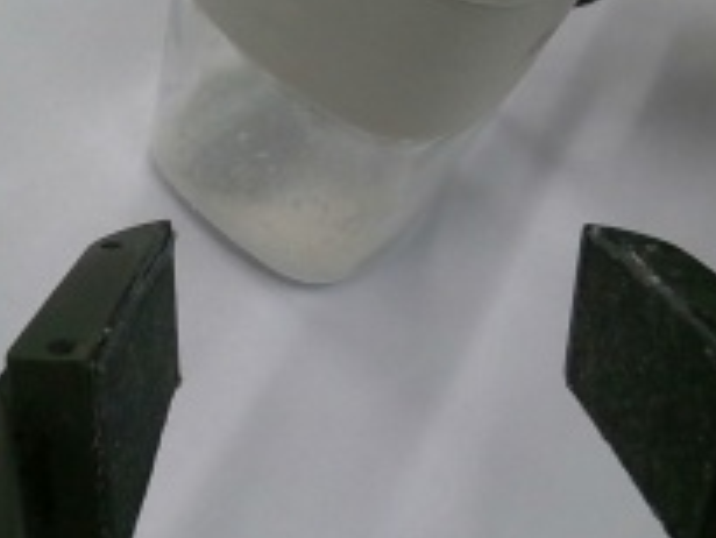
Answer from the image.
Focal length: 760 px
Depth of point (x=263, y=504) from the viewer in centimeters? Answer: 17.3
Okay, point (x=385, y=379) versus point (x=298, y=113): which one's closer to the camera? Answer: point (x=298, y=113)
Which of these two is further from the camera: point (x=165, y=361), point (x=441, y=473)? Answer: point (x=441, y=473)
